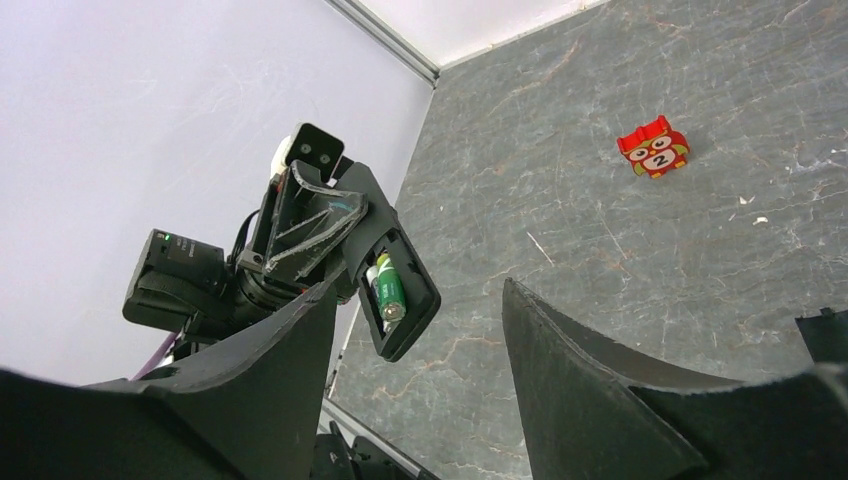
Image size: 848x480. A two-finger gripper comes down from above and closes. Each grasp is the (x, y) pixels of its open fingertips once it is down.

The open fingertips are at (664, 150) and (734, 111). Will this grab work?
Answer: No

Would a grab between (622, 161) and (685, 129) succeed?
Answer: Yes

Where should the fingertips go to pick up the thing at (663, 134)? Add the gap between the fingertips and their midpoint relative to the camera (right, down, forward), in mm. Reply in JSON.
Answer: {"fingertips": [[613, 164], [699, 128]], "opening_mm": 86, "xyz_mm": [240, -97, 446]}

